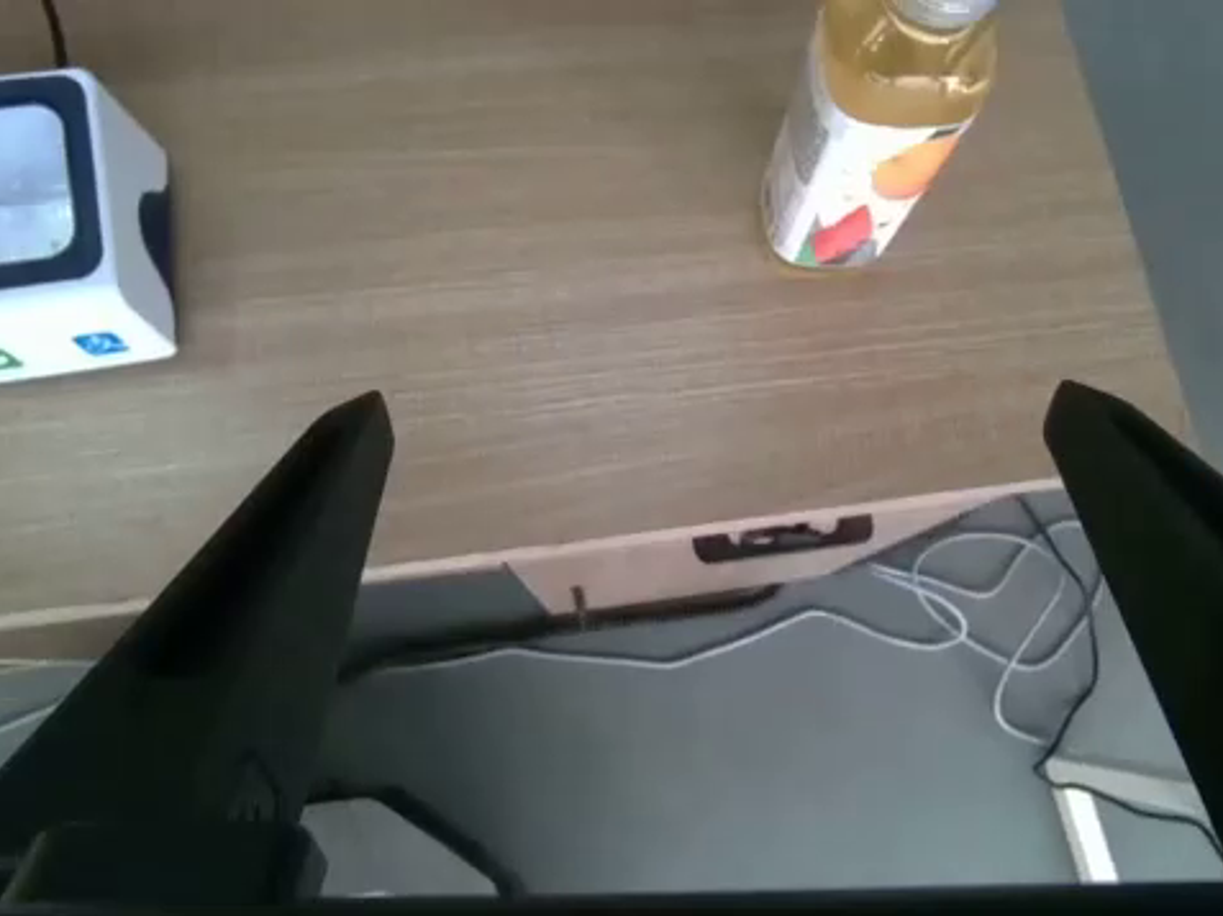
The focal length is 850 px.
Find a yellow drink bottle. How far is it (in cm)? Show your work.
Pixel: (870, 129)
Edges: (790, 100), (952, 151)
Span in pixels = sqrt((952 - 790)^2 + (151 - 100)^2) = 170 px
Actual span ≈ 6.7 cm
Depth = focal length * actual span / span in pixels = 850 * 6.7 / 170 = 33.5 cm
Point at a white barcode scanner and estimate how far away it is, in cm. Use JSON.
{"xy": [6, 227], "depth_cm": 34.1}
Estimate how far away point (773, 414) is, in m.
0.406
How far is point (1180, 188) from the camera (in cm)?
135.5
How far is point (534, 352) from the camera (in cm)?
40.3
